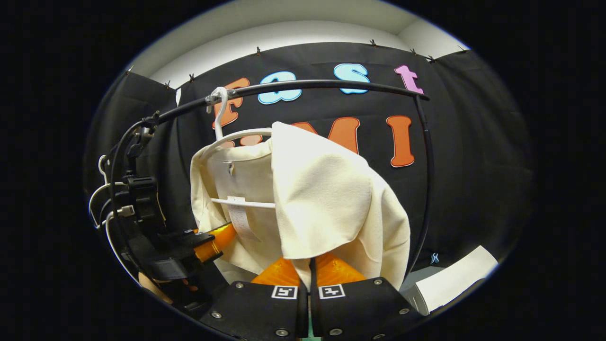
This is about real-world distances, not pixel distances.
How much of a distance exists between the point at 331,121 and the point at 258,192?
647 millimetres

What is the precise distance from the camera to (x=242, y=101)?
0.73 m

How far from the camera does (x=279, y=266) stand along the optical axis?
9.6cm

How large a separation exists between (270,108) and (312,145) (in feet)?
2.46

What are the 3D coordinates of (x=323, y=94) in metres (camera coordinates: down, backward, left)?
(-0.477, -0.699, -0.099)

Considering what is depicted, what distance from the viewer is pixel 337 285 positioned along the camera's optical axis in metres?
0.07

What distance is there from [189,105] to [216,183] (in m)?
0.16

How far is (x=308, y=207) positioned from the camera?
3.72 inches

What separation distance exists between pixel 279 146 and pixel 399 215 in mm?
115

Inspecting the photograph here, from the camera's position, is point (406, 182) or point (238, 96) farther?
point (406, 182)

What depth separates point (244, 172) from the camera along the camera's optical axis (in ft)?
0.64

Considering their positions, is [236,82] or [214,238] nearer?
[214,238]

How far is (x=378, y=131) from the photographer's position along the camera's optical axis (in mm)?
708

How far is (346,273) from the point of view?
0.08 m

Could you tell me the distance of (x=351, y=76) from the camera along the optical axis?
663 millimetres

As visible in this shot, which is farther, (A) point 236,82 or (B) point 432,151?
(A) point 236,82

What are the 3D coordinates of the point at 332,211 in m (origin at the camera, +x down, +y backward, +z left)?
(0.029, -0.099, -0.018)

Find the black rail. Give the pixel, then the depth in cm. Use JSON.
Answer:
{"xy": [322, 86], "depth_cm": 20.3}
